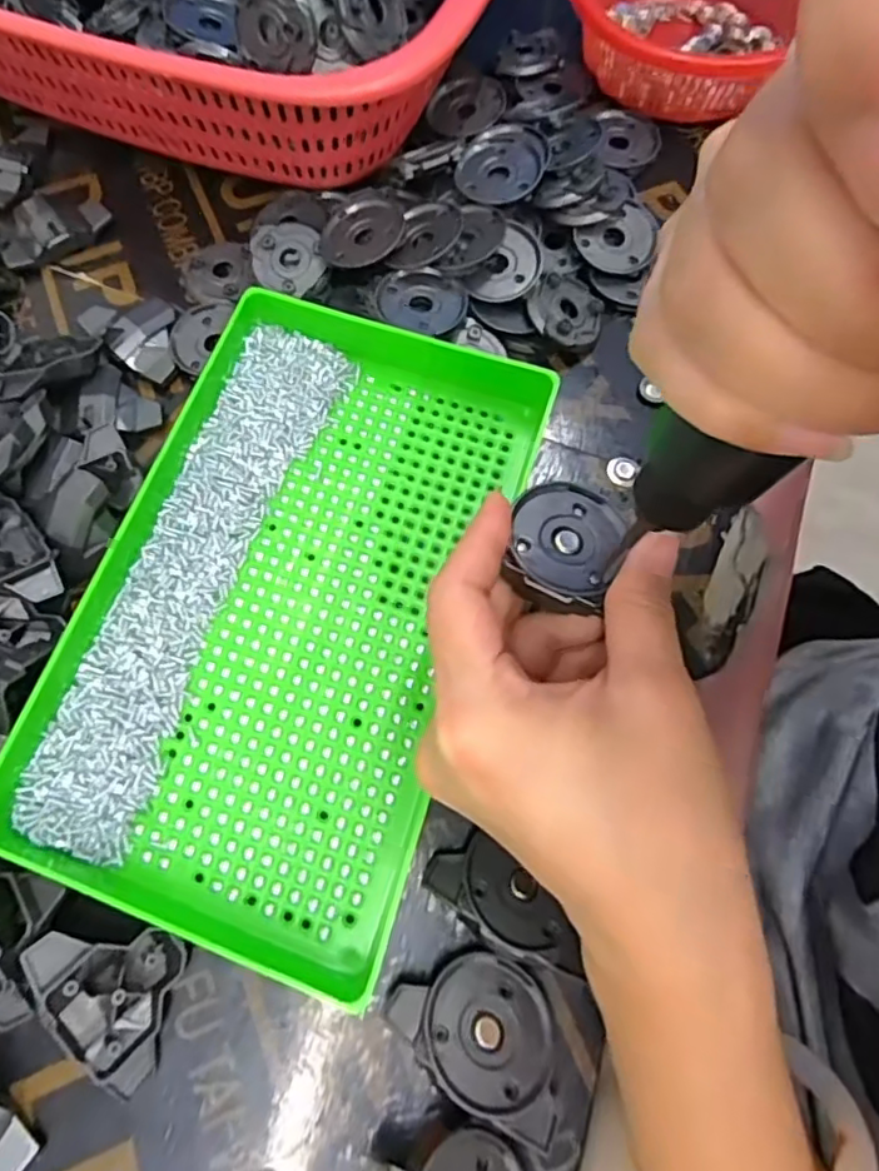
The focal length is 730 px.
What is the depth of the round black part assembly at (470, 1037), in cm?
24.5
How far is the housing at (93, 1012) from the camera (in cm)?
25.0
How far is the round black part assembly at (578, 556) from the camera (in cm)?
25.2
